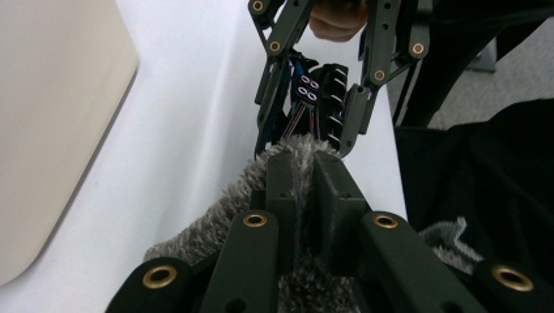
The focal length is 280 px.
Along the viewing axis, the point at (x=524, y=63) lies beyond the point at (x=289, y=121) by 105.4 centimeters.
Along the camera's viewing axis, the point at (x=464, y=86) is 113.4 centimeters out.
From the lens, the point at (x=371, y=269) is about 6.4 centimeters away.
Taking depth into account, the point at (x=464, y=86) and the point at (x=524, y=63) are 33.3 centimeters apart.
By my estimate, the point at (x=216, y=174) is 25.7 centimeters from the camera.
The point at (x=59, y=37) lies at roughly 19.1 centimeters from the camera.
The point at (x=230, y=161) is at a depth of 26.3 centimeters.
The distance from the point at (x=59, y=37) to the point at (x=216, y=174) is 15.0 centimeters.
